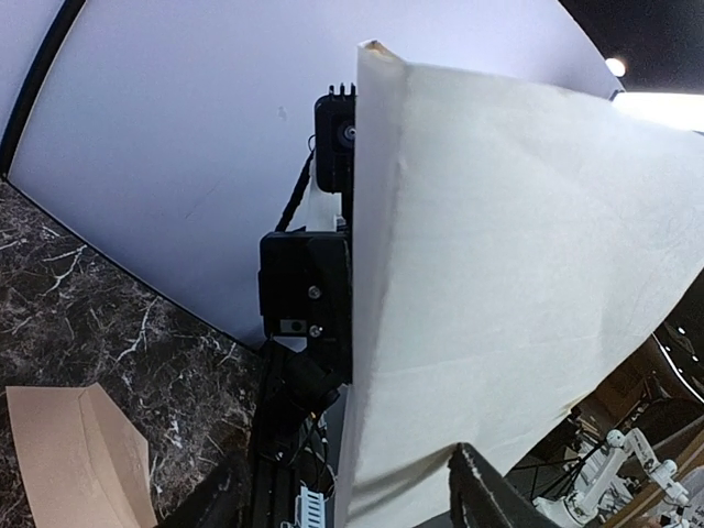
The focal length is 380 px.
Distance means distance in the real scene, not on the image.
**Question:** Judging from the image, how far is the spot at column 558, row 514 from the spot at column 556, row 26? Reply in plain English.
**Answer:** About 111.1 cm.

**Question:** Could you estimate how far the spot at column 91, row 275 is from the camera? Reply in plain English.
**Answer:** It's about 54.5 cm away.

**Question:** Find the depth of the spot at column 316, row 377. Reply in plain English.
**Answer:** I'd estimate 51.5 cm.

**Question:** What is the direct line distance between the spot at column 449, row 438 and the spot at column 91, row 275? Reply in plain English.
**Answer:** Estimated: 64.3 cm.

**Question:** What's the distance from my viewpoint to the spot at column 267, row 116? Reply in plain English.
**Answer:** The camera is 61.6 cm from the spot at column 267, row 116.

**Question:** Give me the depth of the spot at column 558, row 514. Reply in plain English.
**Answer:** It's about 69.5 cm away.

**Question:** Going by depth from the camera, is the spot at column 556, row 26 the nearer one relative to the spot at column 449, row 438? (Y/N)
**Answer:** N.

**Question:** Check: the spot at column 209, row 147 nearer than 97 cm to camera? (Y/N)
**Answer:** Y.

